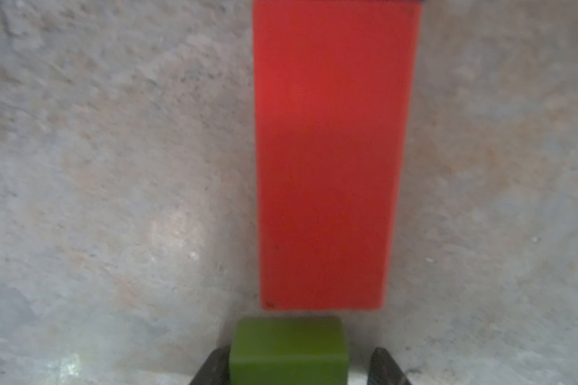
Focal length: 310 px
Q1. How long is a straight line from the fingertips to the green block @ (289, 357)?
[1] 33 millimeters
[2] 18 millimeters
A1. 2

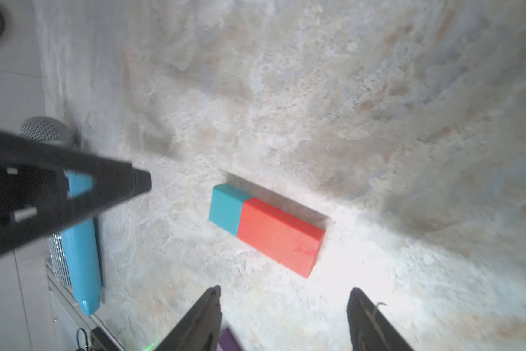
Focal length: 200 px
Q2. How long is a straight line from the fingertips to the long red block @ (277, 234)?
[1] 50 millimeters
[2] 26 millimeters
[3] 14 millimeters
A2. 1

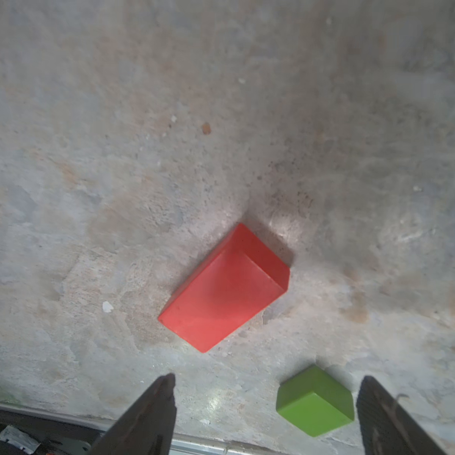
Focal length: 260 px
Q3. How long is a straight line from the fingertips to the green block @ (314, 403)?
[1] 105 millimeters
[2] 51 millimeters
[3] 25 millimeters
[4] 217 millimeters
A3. 2

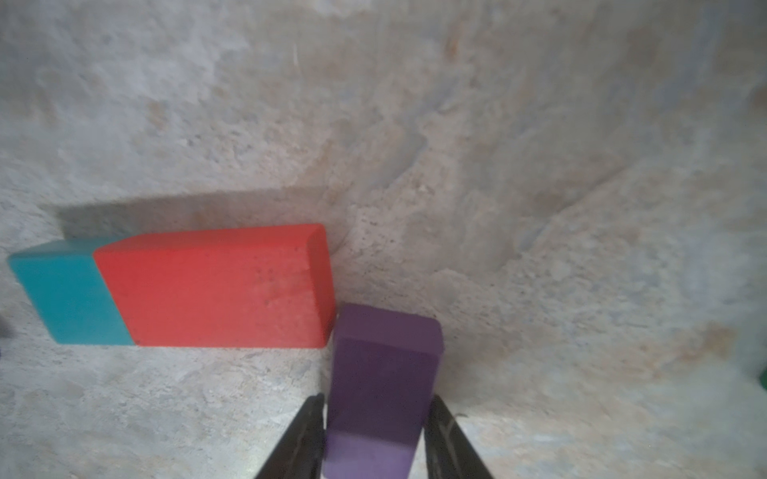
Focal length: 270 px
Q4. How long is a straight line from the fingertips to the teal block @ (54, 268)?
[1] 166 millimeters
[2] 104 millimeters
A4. 2

